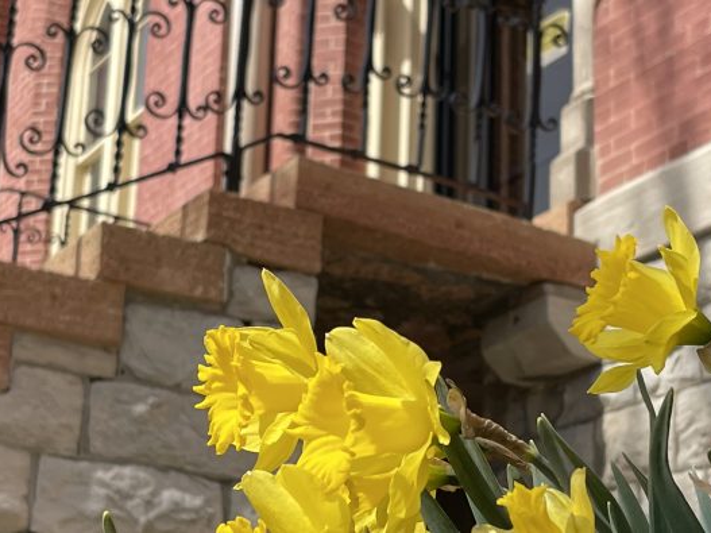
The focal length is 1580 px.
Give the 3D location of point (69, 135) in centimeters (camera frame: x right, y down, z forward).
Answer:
(-178, -81, 989)

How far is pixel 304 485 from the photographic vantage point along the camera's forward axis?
104 cm

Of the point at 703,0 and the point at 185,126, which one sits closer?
the point at 703,0

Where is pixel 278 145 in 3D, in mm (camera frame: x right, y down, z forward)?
(-363, -573, 7474)

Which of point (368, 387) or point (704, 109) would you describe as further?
point (704, 109)

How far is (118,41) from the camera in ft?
30.7

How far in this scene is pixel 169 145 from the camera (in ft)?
28.9

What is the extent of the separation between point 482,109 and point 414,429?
4460mm

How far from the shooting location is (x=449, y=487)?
1126 millimetres

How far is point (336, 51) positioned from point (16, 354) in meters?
3.38

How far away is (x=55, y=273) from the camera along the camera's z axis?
4304mm

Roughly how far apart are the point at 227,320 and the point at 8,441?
748 mm

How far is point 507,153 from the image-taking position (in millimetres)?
6922

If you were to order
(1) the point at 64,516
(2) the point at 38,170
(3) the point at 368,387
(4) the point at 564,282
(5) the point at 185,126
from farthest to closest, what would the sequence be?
(2) the point at 38,170, (5) the point at 185,126, (4) the point at 564,282, (1) the point at 64,516, (3) the point at 368,387

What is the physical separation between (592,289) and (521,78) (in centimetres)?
618

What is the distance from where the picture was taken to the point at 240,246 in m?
4.58

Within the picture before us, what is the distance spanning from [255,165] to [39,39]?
15.3ft

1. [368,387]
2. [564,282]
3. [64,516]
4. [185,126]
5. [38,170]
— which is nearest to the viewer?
[368,387]

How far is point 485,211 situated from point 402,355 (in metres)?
4.04

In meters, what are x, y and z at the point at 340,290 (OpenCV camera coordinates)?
(-0.05, 0.08, 5.28)

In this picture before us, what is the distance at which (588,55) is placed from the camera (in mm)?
5526

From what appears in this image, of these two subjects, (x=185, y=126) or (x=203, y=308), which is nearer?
(x=203, y=308)

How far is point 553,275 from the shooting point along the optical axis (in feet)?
16.8
